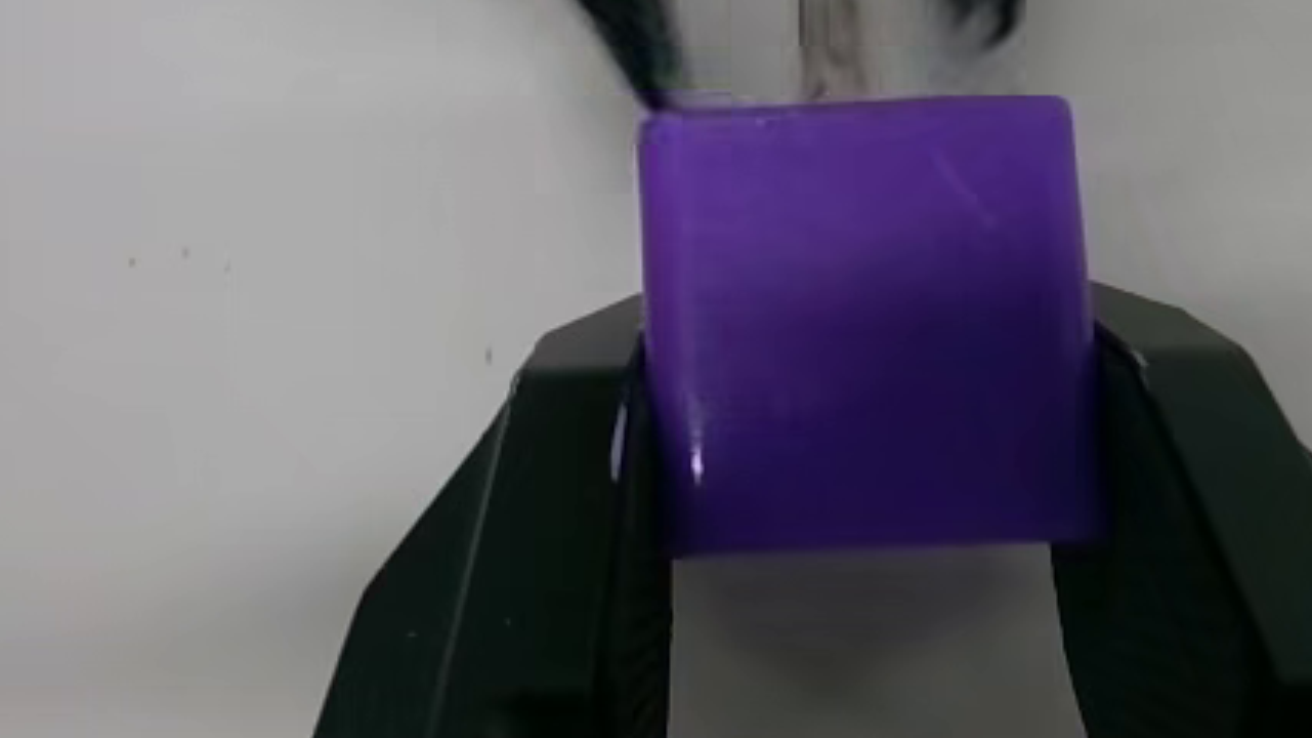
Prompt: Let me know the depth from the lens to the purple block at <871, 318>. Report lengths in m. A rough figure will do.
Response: Around 0.08 metres.

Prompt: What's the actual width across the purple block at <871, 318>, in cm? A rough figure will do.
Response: 3 centimetres

